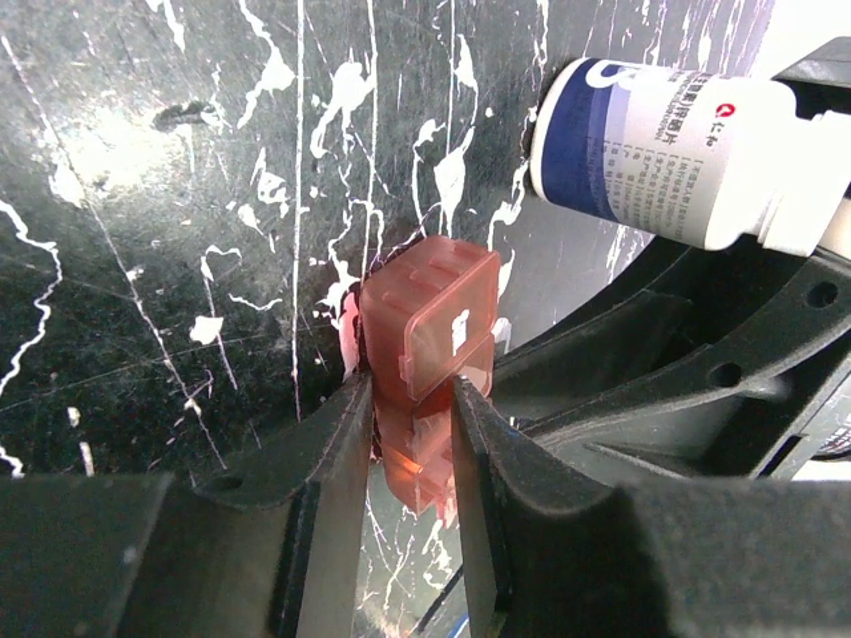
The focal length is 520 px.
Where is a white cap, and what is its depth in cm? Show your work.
Pixel: (814, 186)
Edge pixels: (795, 254), (823, 115)
Apparent size = √((823 − 795)² + (254 − 115)²) = 142 px
Physical size ≈ 3.7 cm
Distance = focal length × physical size ÷ apparent size = 520 × 3.7 ÷ 142 = 13.5 cm
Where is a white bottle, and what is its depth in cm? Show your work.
Pixel: (696, 158)
Edge pixels: (681, 241), (702, 74)
Apparent size = √((702 − 681)² + (241 − 74)²) = 168 px
Physical size ≈ 4.7 cm
Distance = focal length × physical size ÷ apparent size = 520 × 4.7 ÷ 168 = 14.5 cm
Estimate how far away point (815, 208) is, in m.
0.136
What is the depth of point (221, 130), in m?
0.088
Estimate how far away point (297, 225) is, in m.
0.109
